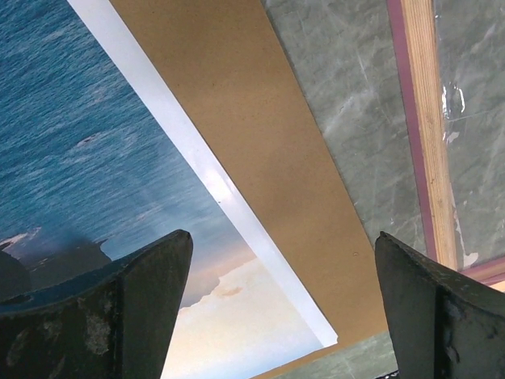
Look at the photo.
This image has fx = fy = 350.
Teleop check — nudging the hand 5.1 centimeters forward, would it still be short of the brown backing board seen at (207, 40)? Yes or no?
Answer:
Yes.
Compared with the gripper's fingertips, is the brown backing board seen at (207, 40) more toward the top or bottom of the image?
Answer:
Top.
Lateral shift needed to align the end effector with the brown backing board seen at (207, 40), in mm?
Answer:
Left by 41 millimeters.
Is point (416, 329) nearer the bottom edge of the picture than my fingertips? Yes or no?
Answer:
Yes.
